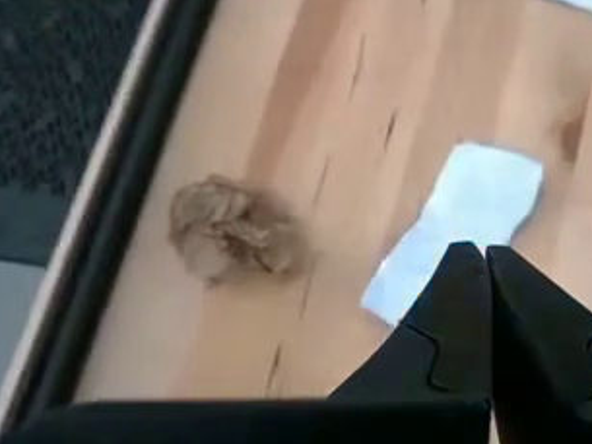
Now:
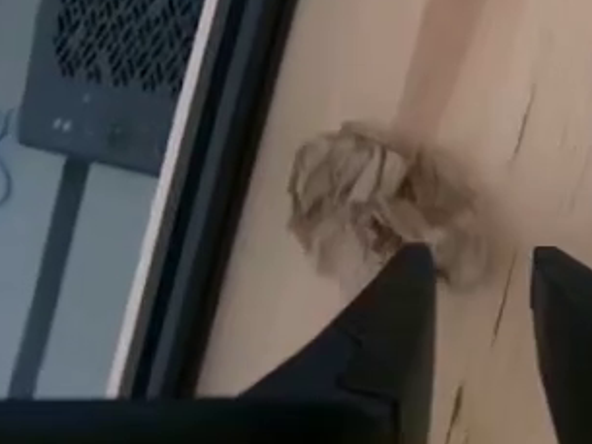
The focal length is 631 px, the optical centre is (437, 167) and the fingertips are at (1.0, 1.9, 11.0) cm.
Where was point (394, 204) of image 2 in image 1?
[239, 222]
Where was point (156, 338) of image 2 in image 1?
[55, 338]
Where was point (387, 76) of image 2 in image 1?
[238, 148]
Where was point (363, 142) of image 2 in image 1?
[221, 187]
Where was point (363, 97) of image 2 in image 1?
[222, 163]
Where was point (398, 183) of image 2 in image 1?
[242, 210]
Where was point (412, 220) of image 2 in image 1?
[251, 232]
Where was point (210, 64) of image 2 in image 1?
[120, 137]
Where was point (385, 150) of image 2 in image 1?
[234, 191]
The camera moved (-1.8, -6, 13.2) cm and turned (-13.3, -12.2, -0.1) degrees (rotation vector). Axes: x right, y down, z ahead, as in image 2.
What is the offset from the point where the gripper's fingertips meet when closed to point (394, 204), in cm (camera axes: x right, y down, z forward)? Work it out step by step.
In image 1: (239, 222)
Lens distortion: small
With the camera's turn undone = (239, 222) rotated by (13.3, 12.2, 0.1) degrees = (379, 75)
Shift in y = 75 - 204 = -129 px
Pixels from centre = 75 - 167 = -92 px
Depth = (focal length * move down - pixels from centre * move ahead) / shift = (631 * (-6) - (-92) * 13.2) / (-129) = (-3786 - (-1214.4)) / (-129) = -2571.6 / (-129) = 19.9 cm
Right of the camera = (x - centre x) * depth / focal length = (394 - 437) * 19.9 / 631 = -1.4 cm
Down from the camera = (y - centre y) * depth / focal length = (204 - 167) * 19.9 / 631 = 1.2 cm
From the fingertips = (right, down, depth) - fingertips = (-1.4, 1.2, 19.9) - (1.0, 1.9, 11.0) = (-2.4, -0.7, 8.9) cm
Is that point where the fingertips would close? no
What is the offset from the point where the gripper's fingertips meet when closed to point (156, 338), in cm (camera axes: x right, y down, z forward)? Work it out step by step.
In image 1: (55, 338)
Lens distortion: small
With the camera's turn undone = (55, 338) rotated by (13.3, 12.2, 0.1) degrees = (229, 178)
Shift in y = 178 - 338 = -160 px
Pixels from centre = 178 - 167 = 11 px
Depth = (focal length * move down - pixels from centre * move ahead) / shift = (631 * (-6) - 11 * 13.2) / (-160) = (-3786 - 145.2) / (-160) = -3931.2 / (-160) = 24.6 cm
Right of the camera = (x - centre x) * depth / focal length = (156 - 437) * 24.6 / 631 = -11.0 cm
Down from the camera = (y - centre y) * depth / focal length = (338 - 167) * 24.6 / 631 = 6.7 cm
From the fingertips = (right, down, depth) - fingertips = (-11.0, 6.7, 24.6) - (1.0, 1.9, 11.0) = (-12.0, 4.8, 13.6) cm
Is that point where the fingertips would close? no
